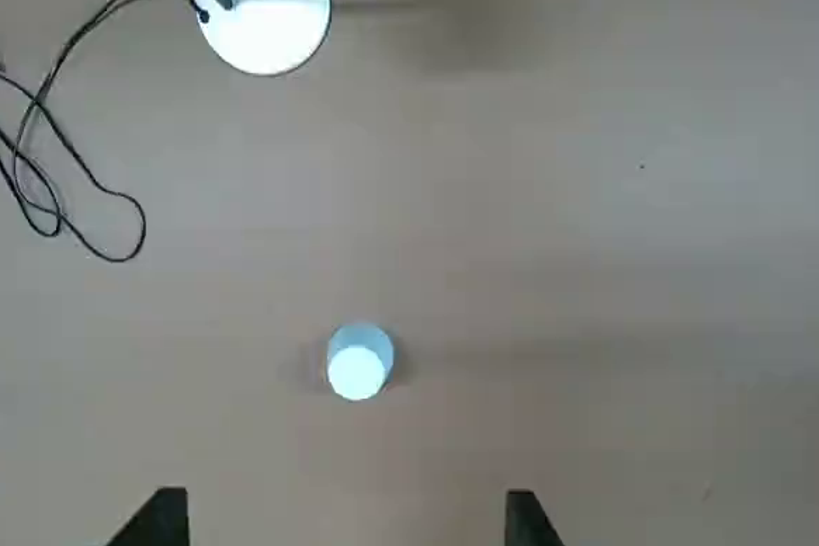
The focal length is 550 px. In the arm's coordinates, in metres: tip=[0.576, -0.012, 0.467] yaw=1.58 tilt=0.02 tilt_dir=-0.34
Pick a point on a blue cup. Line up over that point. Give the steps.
Blue cup: pixel (357, 364)
Spot straight below the gripper: (380, 308)
Error right in the picture ≈ -0.021 m
Error up in the picture ≈ -0.047 m
Picture right, in the arm's axes = (cos(yaw), sin(yaw)) = (cos(1.58), sin(1.58)) = (-0.009, 1.000)
Picture up, in the arm's axes = (-sin(yaw), cos(yaw)) = (-1.000, -0.009)
Move = error right × picture right + error up × picture up = -0.021 × (-0.009, 1.000) + (-0.047) × (-1.000, -0.009) = (0.047, -0.021) m
New position = tip + move = (0.576, -0.012) + (0.047, -0.021) = (0.623, -0.033) m
Distance to move = √(0.047² + (-0.021)²) = 0.051 m
Already lined up (within 0.02 m)? 0.051 ≥ 0.02, so no
